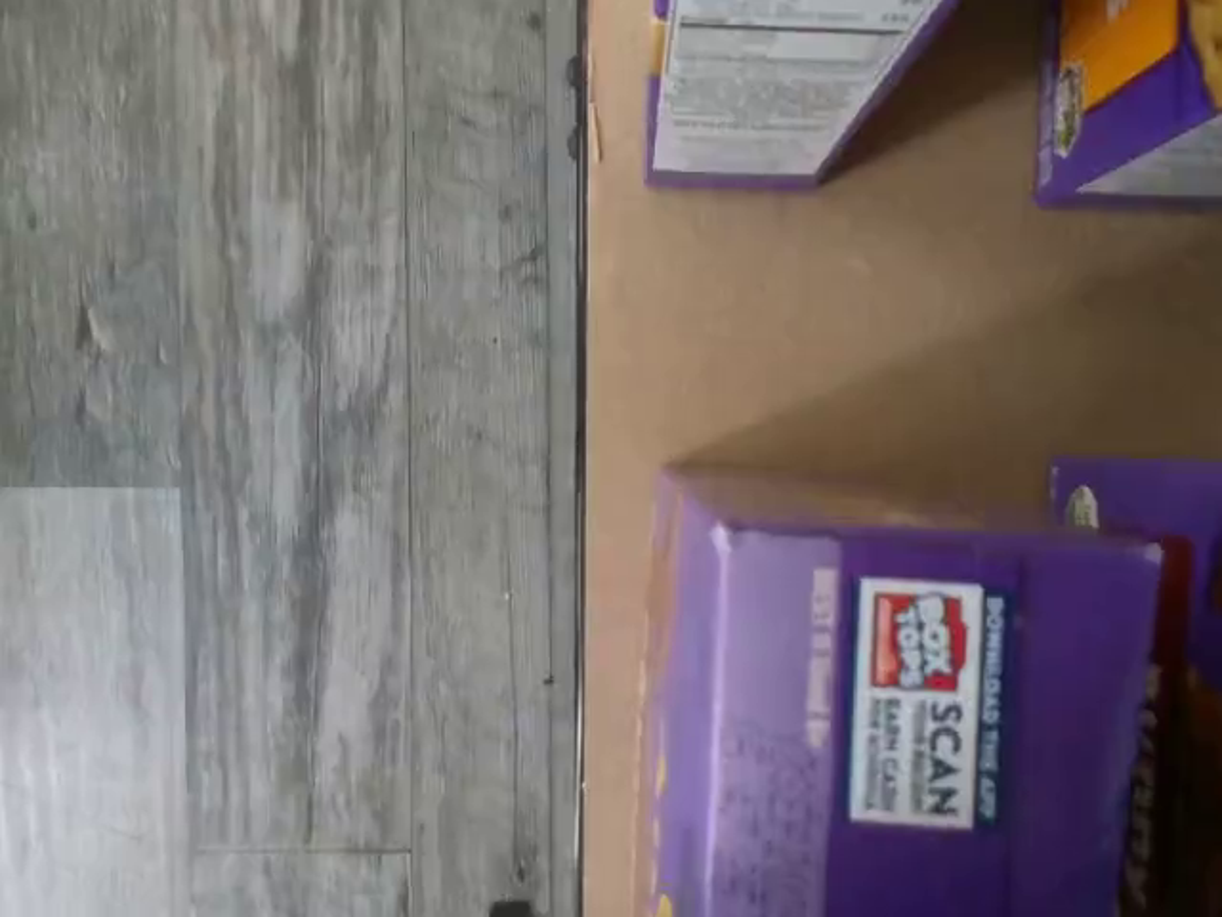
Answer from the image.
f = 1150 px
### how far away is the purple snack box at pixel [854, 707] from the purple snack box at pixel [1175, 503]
Straight line: 15.5 cm.

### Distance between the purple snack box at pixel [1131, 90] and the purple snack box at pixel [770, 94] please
That's roughly 8.8 cm.

